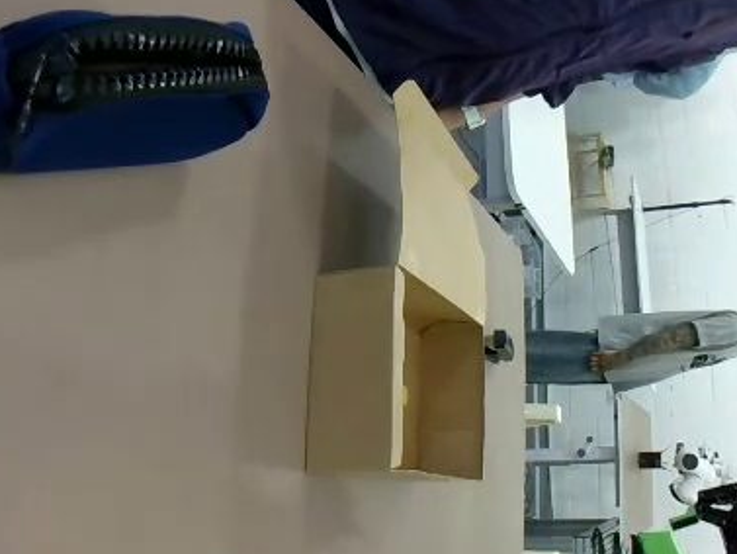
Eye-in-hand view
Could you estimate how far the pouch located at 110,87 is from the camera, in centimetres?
33.5 cm

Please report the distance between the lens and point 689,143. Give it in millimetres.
4326 mm

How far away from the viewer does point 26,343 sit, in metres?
0.369 m

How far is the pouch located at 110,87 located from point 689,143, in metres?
4.646 m

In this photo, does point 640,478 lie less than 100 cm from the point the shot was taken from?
no

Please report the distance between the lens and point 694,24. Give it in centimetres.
77.6 cm

